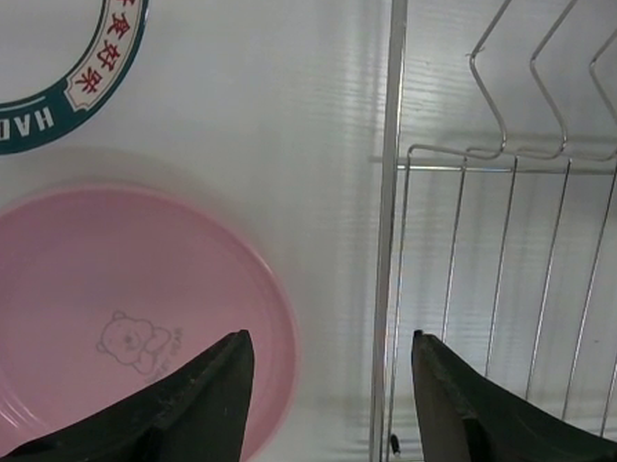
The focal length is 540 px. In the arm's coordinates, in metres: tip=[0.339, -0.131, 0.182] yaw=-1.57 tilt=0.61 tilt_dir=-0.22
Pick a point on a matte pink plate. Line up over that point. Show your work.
Matte pink plate: pixel (93, 288)
Spot straight below the gripper: (296, 225)
Error right in the picture ≈ -0.117 m
Error up in the picture ≈ -0.033 m
Picture right, in the arm's axes = (cos(yaw), sin(yaw)) = (cos(-1.57), sin(-1.57)) = (0.001, -1.000)
Picture up, in the arm's axes = (-sin(yaw), cos(yaw)) = (1.000, 0.001)
Move = error right × picture right + error up × picture up = -0.117 × (0.001, -1.000) + (-0.033) × (1.000, 0.001) = (-0.033, 0.117) m
Goal = tip + move = (0.339, -0.131) + (-0.033, 0.117) = (0.306, -0.014) m
Length of the move = √((-0.033)² + 0.117²) = 0.122 m
Lined up to begin with (within 0.02 m)? 0.122 ≥ 0.02, so no
